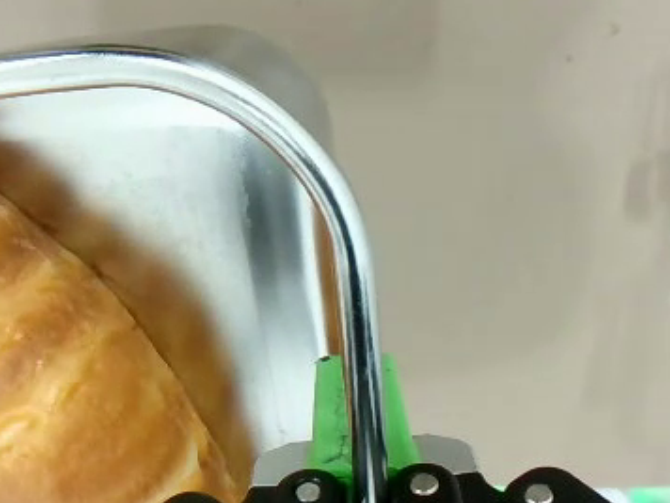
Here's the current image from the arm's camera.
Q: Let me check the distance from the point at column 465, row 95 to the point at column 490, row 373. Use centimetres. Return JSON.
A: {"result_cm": 16.4}
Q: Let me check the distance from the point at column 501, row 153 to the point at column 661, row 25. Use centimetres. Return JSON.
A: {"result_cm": 10.2}
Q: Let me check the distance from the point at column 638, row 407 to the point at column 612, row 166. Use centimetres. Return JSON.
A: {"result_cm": 16.4}
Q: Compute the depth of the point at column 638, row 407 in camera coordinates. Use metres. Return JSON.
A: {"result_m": 0.391}
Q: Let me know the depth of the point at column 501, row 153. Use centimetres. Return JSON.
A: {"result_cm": 32.5}
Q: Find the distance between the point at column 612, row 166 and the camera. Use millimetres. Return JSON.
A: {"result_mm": 323}
